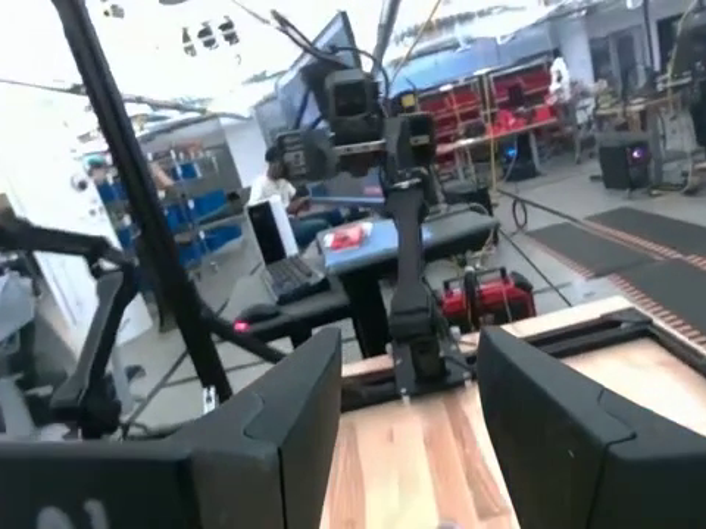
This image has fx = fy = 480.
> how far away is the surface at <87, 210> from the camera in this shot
approx. 4026 millimeters
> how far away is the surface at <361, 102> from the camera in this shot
approx. 564 millimeters
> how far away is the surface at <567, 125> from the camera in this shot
approx. 5078 millimeters
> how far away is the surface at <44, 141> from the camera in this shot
approx. 3779 millimeters
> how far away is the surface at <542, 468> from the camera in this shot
approx. 78 millimeters
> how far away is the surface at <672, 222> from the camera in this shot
approx. 4021 millimeters
